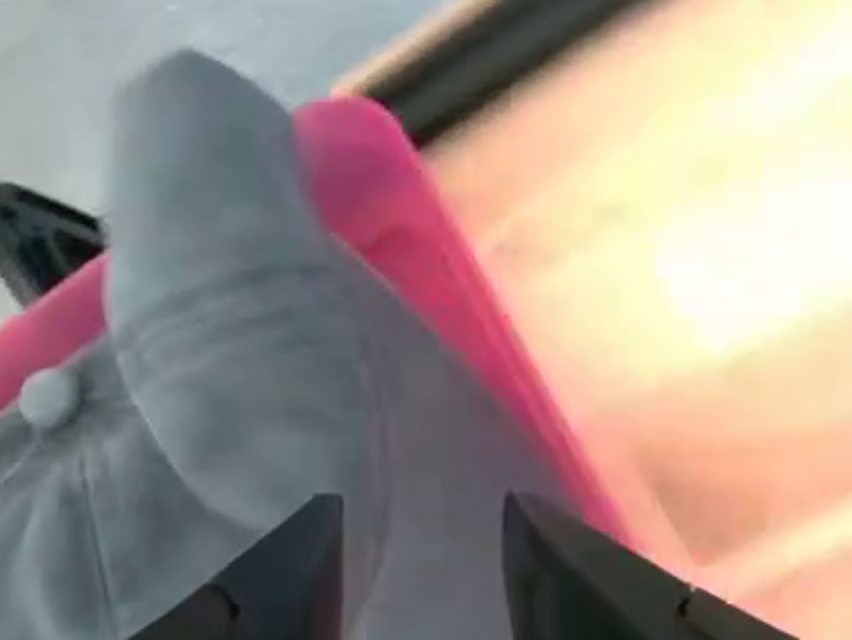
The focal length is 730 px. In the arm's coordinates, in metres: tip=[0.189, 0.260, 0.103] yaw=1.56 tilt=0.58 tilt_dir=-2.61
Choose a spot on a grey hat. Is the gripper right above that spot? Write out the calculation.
Grey hat: pixel (218, 419)
Where the gripper would land: (404, 530)
Error right in the image ≈ -0.042 m
Error up in the image ≈ 0.021 m
Image right, in the arm's axes = (cos(yaw), sin(yaw)) = (cos(1.56), sin(1.56)) = (0.011, 1.000)
Image up, in the arm's axes = (-sin(yaw), cos(yaw)) = (-1.000, 0.011)
Move = error right × image right + error up × image up = -0.042 × (0.011, 1.000) + 0.021 × (-1.000, 0.011) = (-0.021, -0.042) m
Target = tip + move = (0.189, 0.260) + (-0.021, -0.042) = (0.168, 0.218) m
Length of the move = √((-0.021)² + (-0.042)²) = 0.047 m
Lined up (within 0.02 m)? 0.047 ≥ 0.02, so no
